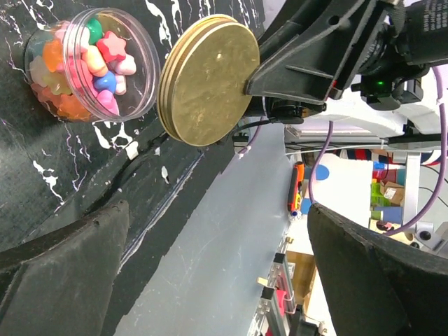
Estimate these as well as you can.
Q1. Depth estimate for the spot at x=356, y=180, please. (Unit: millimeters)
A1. 3146 millimeters from the camera.

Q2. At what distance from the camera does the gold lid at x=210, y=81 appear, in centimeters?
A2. It's roughly 18.4 centimeters from the lens.

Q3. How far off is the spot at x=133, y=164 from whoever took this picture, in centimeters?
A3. It's roughly 33.9 centimeters from the lens.

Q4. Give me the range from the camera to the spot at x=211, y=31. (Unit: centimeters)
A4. Close to 16.5 centimeters.

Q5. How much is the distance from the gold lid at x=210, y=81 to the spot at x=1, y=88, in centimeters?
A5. Roughly 15.1 centimeters in a straight line.

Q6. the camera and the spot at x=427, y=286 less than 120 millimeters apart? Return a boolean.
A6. true

